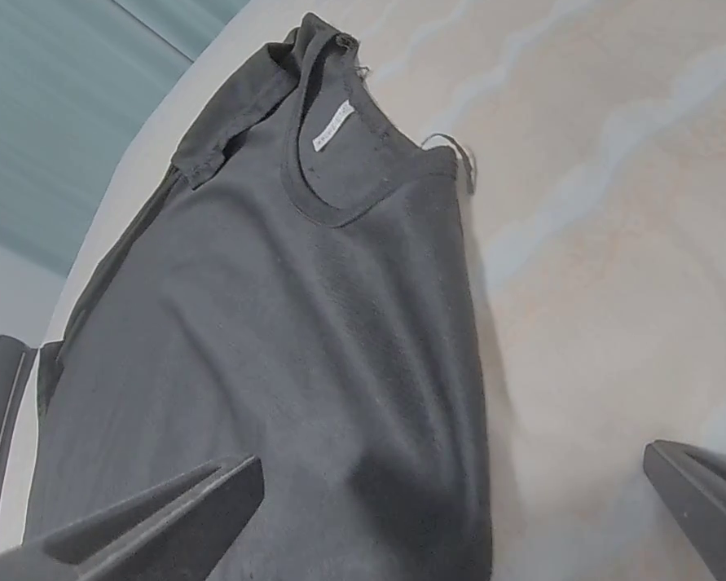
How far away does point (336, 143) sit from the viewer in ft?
0.70

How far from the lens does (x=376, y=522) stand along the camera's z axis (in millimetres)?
103

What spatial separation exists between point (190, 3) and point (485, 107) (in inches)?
66.90

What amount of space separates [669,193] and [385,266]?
9.2 cm

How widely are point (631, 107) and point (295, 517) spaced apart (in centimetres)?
16.2

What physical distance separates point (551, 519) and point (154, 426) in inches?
8.89

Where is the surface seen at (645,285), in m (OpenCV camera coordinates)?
(0.064, 0.000, 0.083)

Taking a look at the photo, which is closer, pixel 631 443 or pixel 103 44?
pixel 631 443

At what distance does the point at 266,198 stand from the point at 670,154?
0.675ft

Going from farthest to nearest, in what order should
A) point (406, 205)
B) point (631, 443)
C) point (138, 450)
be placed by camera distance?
1. point (138, 450)
2. point (406, 205)
3. point (631, 443)

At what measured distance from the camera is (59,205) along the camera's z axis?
78.64 inches

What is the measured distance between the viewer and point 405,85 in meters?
0.20

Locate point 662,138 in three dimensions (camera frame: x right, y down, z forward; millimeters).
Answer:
(79, -40, 90)

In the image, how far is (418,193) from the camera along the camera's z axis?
5.92 inches

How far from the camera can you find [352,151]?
197 millimetres

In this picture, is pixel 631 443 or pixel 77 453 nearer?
pixel 631 443

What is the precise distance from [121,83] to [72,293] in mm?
1196

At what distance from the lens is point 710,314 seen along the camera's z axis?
0.228 ft

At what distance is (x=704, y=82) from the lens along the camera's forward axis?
8.4 centimetres

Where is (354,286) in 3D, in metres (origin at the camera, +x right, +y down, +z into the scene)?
(-0.003, -0.001, 0.153)

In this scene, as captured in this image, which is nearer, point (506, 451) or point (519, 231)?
point (506, 451)

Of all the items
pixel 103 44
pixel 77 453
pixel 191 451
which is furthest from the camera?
pixel 103 44

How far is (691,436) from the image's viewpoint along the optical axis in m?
0.07
